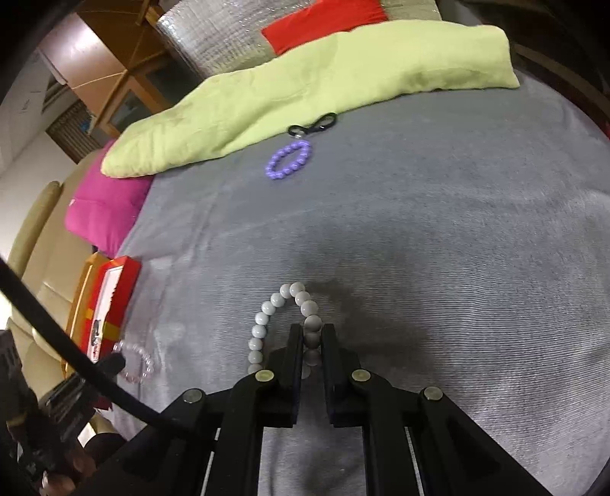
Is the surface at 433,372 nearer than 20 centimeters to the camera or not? yes
